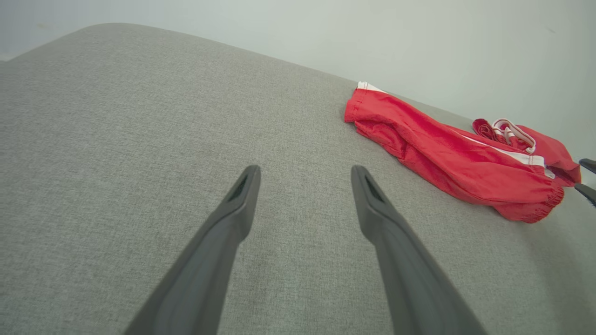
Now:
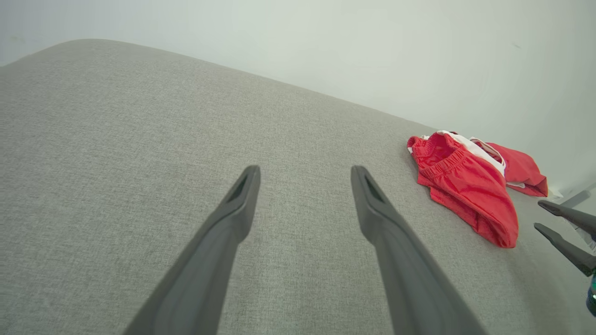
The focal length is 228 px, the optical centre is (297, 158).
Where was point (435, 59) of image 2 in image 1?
[463, 43]
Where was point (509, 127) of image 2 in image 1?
[537, 116]
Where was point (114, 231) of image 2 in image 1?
[153, 205]
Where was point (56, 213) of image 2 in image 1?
[96, 187]
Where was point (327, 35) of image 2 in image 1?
[351, 17]
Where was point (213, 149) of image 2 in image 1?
[243, 129]
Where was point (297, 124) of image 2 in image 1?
[324, 107]
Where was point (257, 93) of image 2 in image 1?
[282, 76]
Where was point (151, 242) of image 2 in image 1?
[189, 217]
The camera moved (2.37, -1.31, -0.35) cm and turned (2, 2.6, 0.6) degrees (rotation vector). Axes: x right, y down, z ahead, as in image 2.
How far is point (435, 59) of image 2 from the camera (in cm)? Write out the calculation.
In image 1: (463, 43)
Lens distortion: small
With the camera's turn undone = (463, 43) rotated by (-2, -2.6, -0.6) degrees = (444, 55)
Disparity in x = 444 − 435 = 9 px, too small to triangulate
Depth ≈ 54.1 cm
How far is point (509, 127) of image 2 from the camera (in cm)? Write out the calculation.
In image 1: (537, 116)
Lens distortion: too large to triangulate
Depth ≈ 68.3 cm
